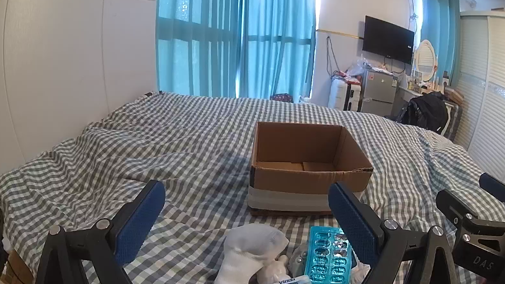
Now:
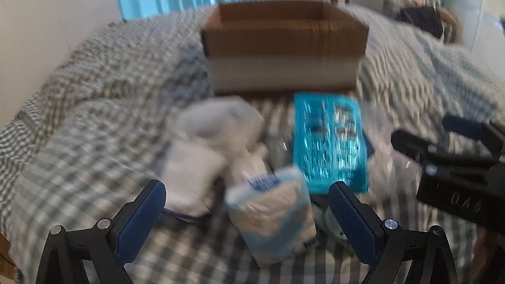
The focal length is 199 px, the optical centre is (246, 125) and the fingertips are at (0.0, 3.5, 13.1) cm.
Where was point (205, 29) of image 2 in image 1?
[252, 164]
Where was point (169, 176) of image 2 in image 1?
[226, 273]
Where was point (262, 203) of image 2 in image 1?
out of view
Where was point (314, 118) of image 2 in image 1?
[321, 244]
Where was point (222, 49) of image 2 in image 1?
[265, 184]
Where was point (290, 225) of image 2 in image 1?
out of view
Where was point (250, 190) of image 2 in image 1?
out of view
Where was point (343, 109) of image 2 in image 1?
[341, 237]
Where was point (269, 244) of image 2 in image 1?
out of view
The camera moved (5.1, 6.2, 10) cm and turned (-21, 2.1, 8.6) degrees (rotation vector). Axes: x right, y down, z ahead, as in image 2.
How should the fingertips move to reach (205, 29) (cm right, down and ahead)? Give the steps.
In image 1: (252, 164)
Lens distortion: too large to triangulate
Estimated depth ≈ 20.5 cm
Right of the camera ≈ -4.7 cm
Down from the camera ≈ -10.9 cm
From the fingertips = (right, down, depth) - fingertips = (-4.7, -10.9, 20.5) - (0.0, 3.5, 13.1) = (-4.7, -14.4, 7.4) cm
Would closing now pinch that exact spot? no
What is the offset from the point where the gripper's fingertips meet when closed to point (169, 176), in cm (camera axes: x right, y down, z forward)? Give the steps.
In image 1: (226, 273)
Lens distortion: too large to triangulate
Estimated depth ≈ 14.8 cm
Right of the camera ≈ -6.2 cm
Down from the camera ≈ 4.1 cm
From the fingertips = (right, down, depth) - fingertips = (-6.2, 4.1, 14.8) - (0.0, 3.5, 13.1) = (-6.2, 0.6, 1.7) cm
Would closing now pinch that exact spot? no
